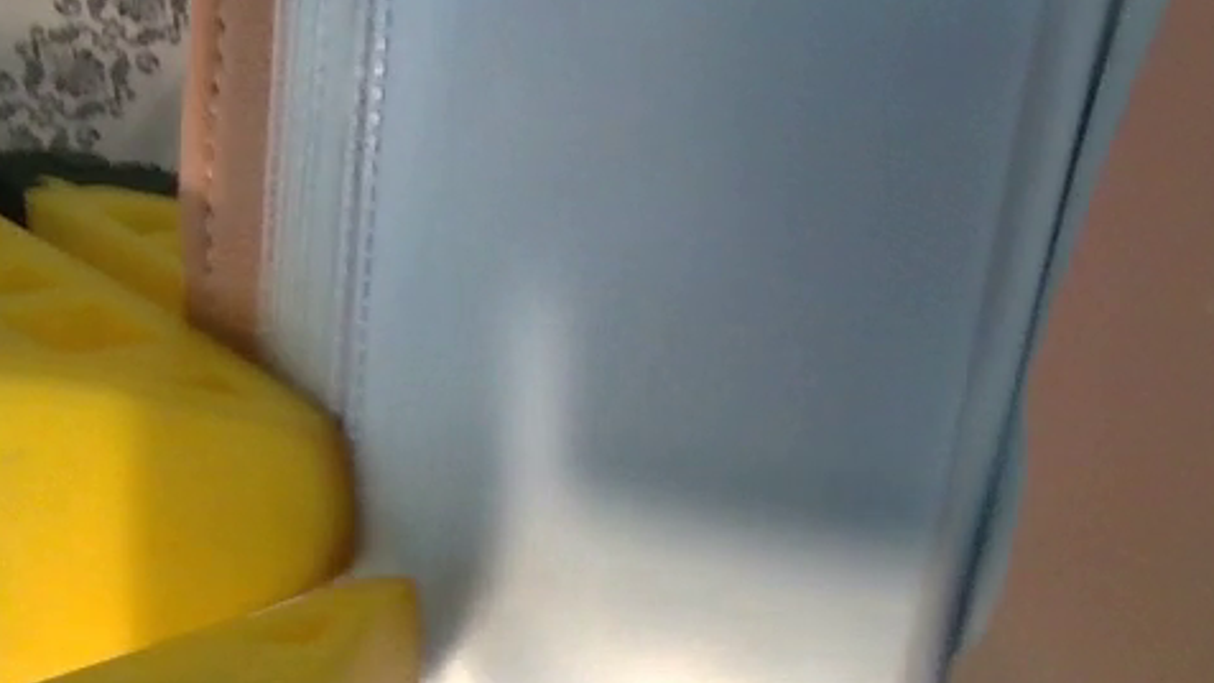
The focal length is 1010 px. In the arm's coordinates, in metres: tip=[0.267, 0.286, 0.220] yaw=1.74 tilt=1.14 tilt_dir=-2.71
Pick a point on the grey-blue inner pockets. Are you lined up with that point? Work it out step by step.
Grey-blue inner pockets: pixel (682, 266)
Going straight down, the gripper lands at: (688, 631)
Error right in the picture: about 0.014 m
Error up in the picture: about 0.022 m
Picture right, in the arm's axes = (cos(yaw), sin(yaw)) = (cos(1.74), sin(1.74)) = (-0.168, 0.986)
Picture up, in the arm's axes = (-sin(yaw), cos(yaw)) = (-0.986, -0.168)
Move = error right * picture right + error up * picture up = 0.014 * (-0.168, 0.986) + 0.022 * (-0.986, -0.168) = (-0.024, 0.010) m
Goal = tip + move = (0.267, 0.286) + (-0.024, 0.010) = (0.243, 0.296) m
Distance to move = sqrt((-0.024)^2 + 0.010^2) = 0.026 m
Lined up (within 0.02 m)? 0.026 >= 0.02, so no
